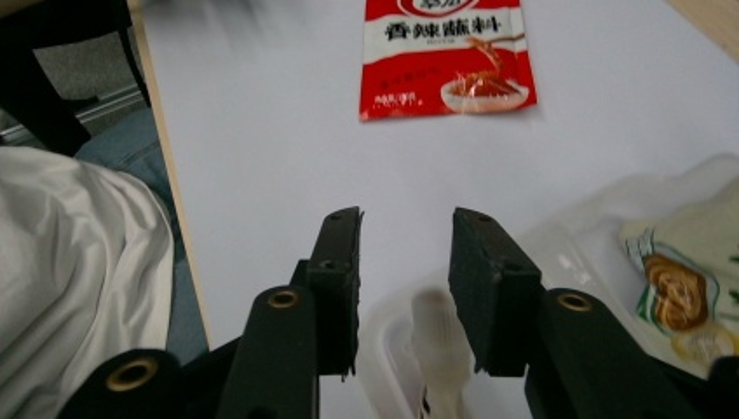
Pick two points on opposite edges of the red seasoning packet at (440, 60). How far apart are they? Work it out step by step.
Actual span ≈ 15.3 cm
Edge pixels: (365, 60), (528, 60)
Span in pixels = 528 − 365 = 163 px
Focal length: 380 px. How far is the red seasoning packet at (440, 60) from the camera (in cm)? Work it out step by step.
Distance = focal length × actual span / span in pixels = 380 × 15.3 / 163 = 35.7 cm
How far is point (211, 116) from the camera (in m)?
0.379
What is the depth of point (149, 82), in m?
0.418
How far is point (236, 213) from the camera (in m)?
0.331
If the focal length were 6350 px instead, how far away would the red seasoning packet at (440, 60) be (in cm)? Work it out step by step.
Distance = focal length × actual span / span in pixels = 6350 × 15.3 / 163 = 596.0 cm
